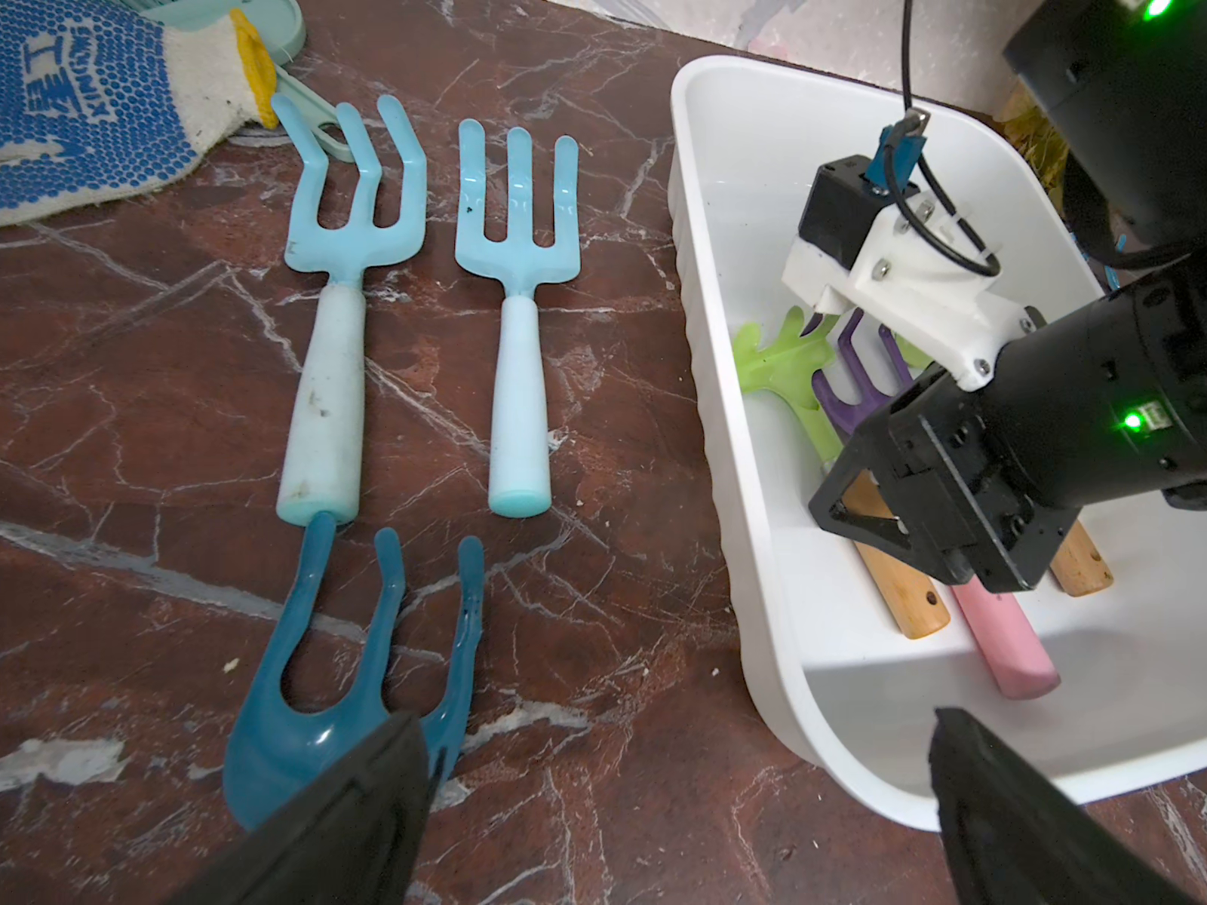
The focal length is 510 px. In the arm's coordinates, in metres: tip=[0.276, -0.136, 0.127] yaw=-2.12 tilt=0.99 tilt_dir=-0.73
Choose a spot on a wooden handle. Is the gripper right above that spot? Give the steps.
Wooden handle: at (1079, 567)
Going straight down, the gripper lands at: (593, 741)
Offset right in the picture ~ 0.247 m
Offset up in the picture ~ 0.075 m
Picture right, in the arm's axes = (cos(yaw), sin(yaw)) = (cos(-2.12), sin(-2.12)) = (-0.522, -0.853)
Picture up, in the arm's axes = (-sin(yaw), cos(yaw)) = (0.853, -0.522)
Move = offset right * picture right + offset up * picture up = 0.247 * (-0.522, -0.853) + 0.075 * (0.853, -0.522) = (-0.065, -0.250) m
Target = tip + move = (0.276, -0.136) + (-0.065, -0.250) = (0.211, -0.386) m
Length of the move = sqrt((-0.065)**2 + (-0.250)**2) = 0.258 m
Lined up (within 0.02 m)? 0.258 >= 0.02, so no
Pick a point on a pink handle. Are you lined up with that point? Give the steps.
Pink handle: at (1014, 651)
Going straight down, the gripper lands at: (593, 741)
Offset right in the picture ~ 0.189 m
Offset up in the picture ~ 0.034 m
Picture right, in the arm's axes = (cos(yaw), sin(yaw)) = (cos(-2.12), sin(-2.12)) = (-0.522, -0.853)
Picture up, in the arm's axes = (-sin(yaw), cos(yaw)) = (0.853, -0.522)
Move = offset right * picture right + offset up * picture up = 0.189 * (-0.522, -0.853) + 0.034 * (0.853, -0.522) = (-0.070, -0.179) m
Target = tip + move = (0.276, -0.136) + (-0.070, -0.179) = (0.206, -0.315) m
Length of the move = sqrt((-0.070)**2 + (-0.179)**2) = 0.192 m
Lined up (within 0.02 m)? 0.192 >= 0.02, so no
